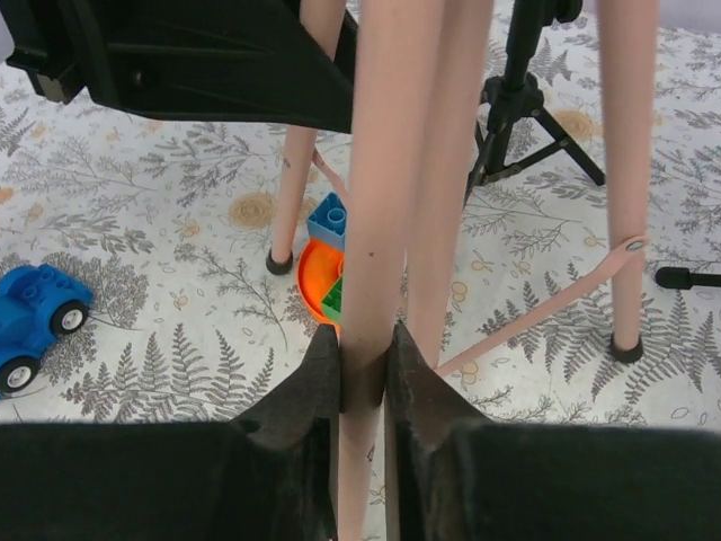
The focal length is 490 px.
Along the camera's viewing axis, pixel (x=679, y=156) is 40.2 centimeters out.
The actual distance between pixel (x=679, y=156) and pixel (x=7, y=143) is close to 61.3 centimeters.
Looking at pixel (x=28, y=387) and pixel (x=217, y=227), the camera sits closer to pixel (x=28, y=387).
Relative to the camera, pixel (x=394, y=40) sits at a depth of 8.0 centimeters.
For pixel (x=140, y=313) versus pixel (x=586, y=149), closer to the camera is pixel (x=140, y=313).
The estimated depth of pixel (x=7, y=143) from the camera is 47.1 centimeters.
